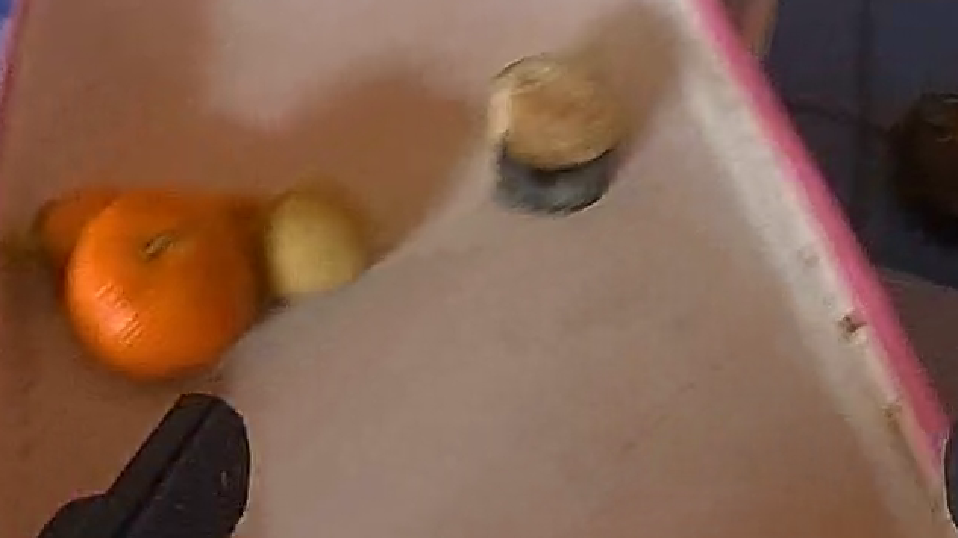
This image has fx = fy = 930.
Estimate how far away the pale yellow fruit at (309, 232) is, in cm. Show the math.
Actual size ≈ 2.2 cm
Edge pixels: (299, 190), (324, 291)
Size in pixels = √((324 − 299)² + (291 − 190)²) = 104 px
Depth = focal length × actual size / size in pixels = 930 × 2.2 / 104 = 19.7 cm
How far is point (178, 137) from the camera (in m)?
0.228
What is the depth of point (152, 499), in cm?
8.1
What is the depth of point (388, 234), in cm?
21.6
